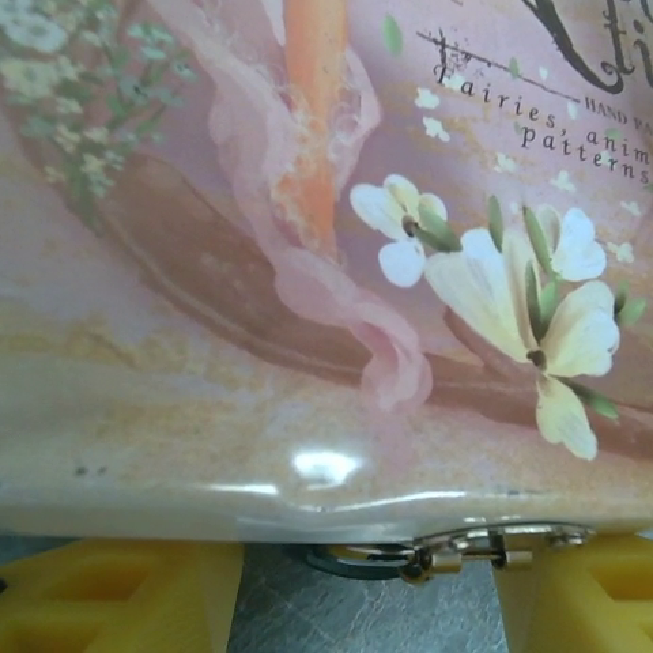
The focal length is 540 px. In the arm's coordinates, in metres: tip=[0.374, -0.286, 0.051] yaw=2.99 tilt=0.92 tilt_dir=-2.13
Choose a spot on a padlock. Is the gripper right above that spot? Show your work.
Padlock: pixel (402, 555)
Going straight down, the gripper lands at: (367, 525)
Offset right in the picture ≈ -0.013 m, after correcting for the viewing angle (in raw pixels, the point is right of the landing spot)
Offset up in the picture ≈ -0.003 m
Picture right, in the arm's axes = (cos(yaw), sin(yaw)) = (cos(2.99), sin(2.99)) = (-0.989, 0.151)
Picture up, in the arm's axes = (-sin(yaw), cos(yaw)) = (-0.151, -0.989)
Move = offset right × picture right + offset up × picture up = -0.013 × (-0.989, 0.151) + (-0.003) × (-0.151, -0.989) = (0.013, 0.001) m
New position = tip + move = (0.374, -0.286) + (0.013, 0.001) = (0.387, -0.285) m
Distance to move = √(0.013² + 0.001²) = 0.013 m
Lined up (within 0.02 m)? 0.013 < 0.02, so yes
